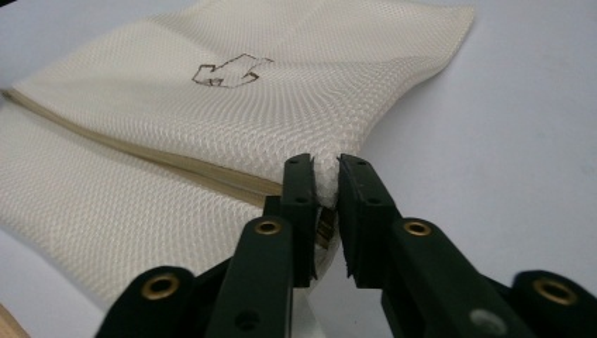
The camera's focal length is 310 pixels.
Prompt: I'd like the distance from the camera to the spot at pixel (455,54). Answer in millimeters. Just the number.
Response: 253

Prompt: what is distance of the spot at pixel (548,140) to the camera
Answer in millimeters. Just the number.
Response: 190

Prompt: How far is the spot at pixel (461,180) from where the picture was taken? Answer in millimeters. Just the number.
Response: 178

Prompt: please estimate depth for the spot at pixel (506,199)
Answer in millimeters. Just the number.
Response: 168

Prompt: Is the spot at pixel (403,313) less than 100 mm from the camera?
Response: yes

